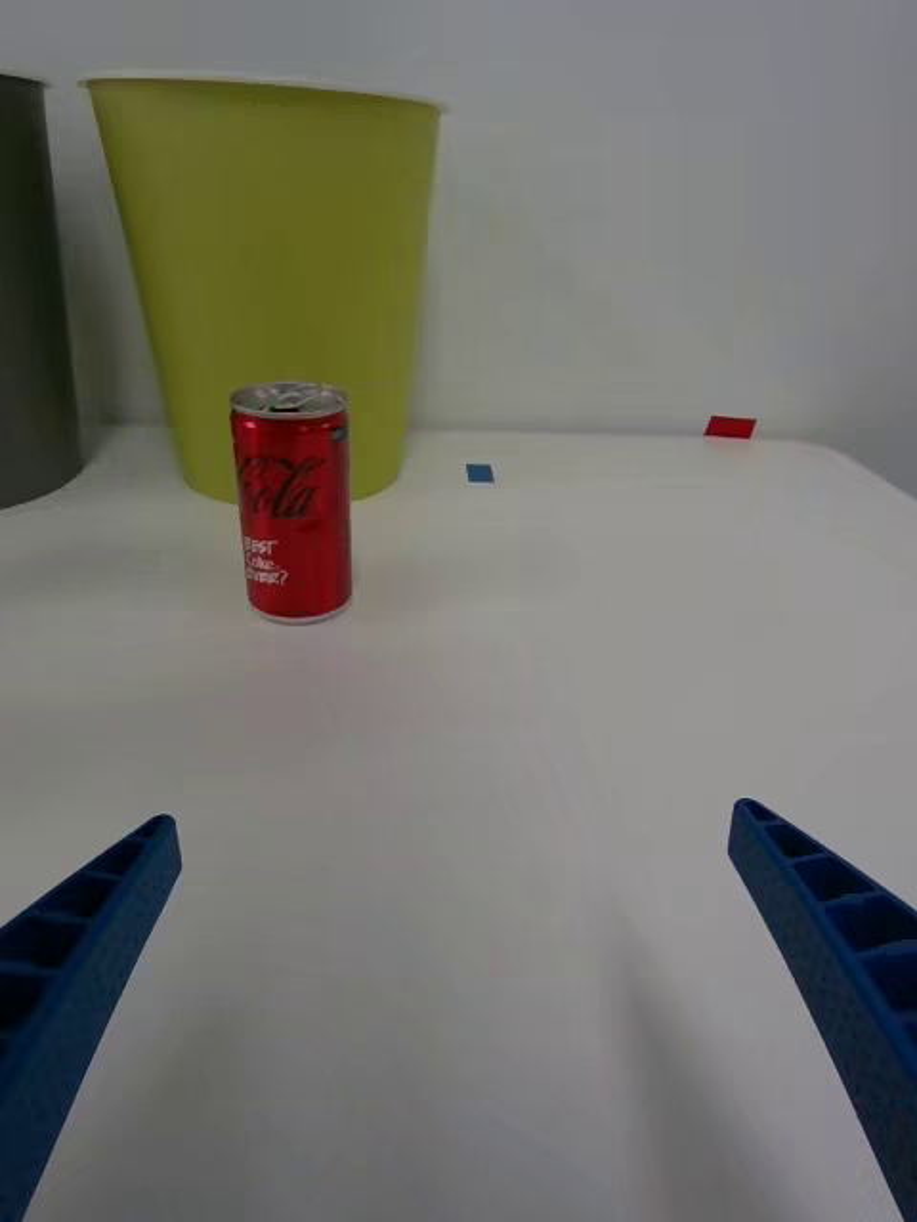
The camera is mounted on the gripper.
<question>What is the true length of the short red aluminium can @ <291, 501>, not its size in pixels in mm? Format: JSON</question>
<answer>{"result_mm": 110}</answer>
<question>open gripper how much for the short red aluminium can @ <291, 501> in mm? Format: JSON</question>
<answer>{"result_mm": 51}</answer>
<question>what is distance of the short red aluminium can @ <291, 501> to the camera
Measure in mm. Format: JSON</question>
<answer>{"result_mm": 330}</answer>
